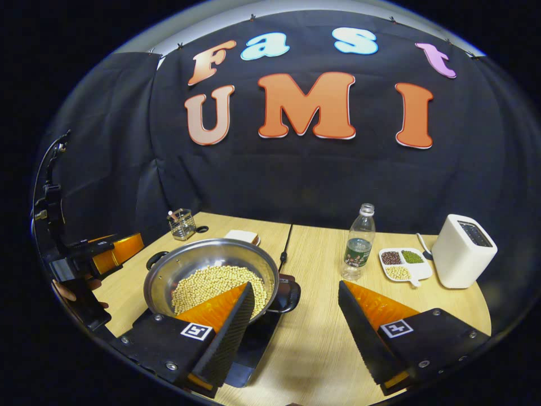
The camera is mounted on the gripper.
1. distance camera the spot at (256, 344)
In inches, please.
8.1 inches.
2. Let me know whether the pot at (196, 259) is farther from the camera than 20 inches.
No.
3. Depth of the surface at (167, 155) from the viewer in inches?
32.2 inches.
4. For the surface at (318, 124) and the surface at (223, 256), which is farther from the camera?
The surface at (318, 124).
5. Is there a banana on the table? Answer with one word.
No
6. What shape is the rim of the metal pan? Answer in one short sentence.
The rim of the metal pan is round.
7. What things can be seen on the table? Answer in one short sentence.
There is a metal pan of pale beans, a clear plastic bottle, a white divided dish of beans, a white boxy device and a small clear glass container.
